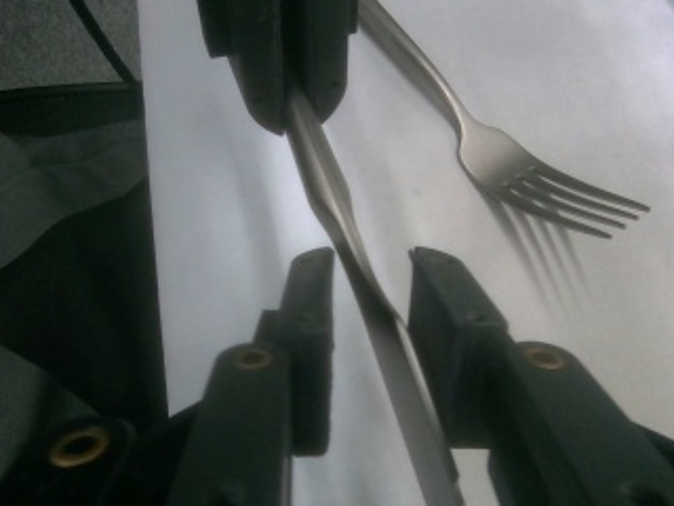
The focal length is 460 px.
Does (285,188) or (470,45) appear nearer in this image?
(285,188)

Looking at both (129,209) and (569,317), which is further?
(129,209)

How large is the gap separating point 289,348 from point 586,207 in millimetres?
131

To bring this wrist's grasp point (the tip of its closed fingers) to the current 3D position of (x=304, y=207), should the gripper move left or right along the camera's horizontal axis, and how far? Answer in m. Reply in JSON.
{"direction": "left", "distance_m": 0.019}

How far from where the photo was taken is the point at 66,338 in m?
0.188

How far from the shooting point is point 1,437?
16.6 cm

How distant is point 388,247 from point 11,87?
3.638 ft

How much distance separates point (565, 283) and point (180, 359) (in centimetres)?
12.3

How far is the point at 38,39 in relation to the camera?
0.983 metres

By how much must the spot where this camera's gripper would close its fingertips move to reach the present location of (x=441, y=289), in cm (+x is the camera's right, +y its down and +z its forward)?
(1.1, 0.0, -2.9)

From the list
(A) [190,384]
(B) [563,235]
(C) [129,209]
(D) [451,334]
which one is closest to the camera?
(D) [451,334]

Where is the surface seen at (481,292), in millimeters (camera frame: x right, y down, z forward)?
(26, 7, 83)

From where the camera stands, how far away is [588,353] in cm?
14.0

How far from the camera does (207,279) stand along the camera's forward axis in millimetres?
144

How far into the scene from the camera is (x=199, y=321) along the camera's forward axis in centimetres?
13.9

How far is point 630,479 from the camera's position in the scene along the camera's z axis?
1.86 inches

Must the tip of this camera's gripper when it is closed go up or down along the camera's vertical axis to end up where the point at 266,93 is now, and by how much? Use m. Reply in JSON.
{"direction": "up", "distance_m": 0.042}

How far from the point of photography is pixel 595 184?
16.2 centimetres

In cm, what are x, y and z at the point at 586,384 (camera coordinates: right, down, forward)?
(3.4, 1.8, 6.3)

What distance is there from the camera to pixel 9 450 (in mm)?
166

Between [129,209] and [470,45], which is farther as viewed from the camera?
[129,209]

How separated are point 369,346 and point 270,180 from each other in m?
0.065

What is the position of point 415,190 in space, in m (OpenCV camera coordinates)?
(0.027, -0.021, 0.158)

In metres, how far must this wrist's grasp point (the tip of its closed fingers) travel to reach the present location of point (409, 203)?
0.052

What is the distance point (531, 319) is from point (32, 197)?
20.3cm

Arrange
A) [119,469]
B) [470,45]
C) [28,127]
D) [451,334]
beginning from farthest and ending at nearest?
[28,127], [470,45], [451,334], [119,469]

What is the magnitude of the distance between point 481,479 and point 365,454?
31 millimetres
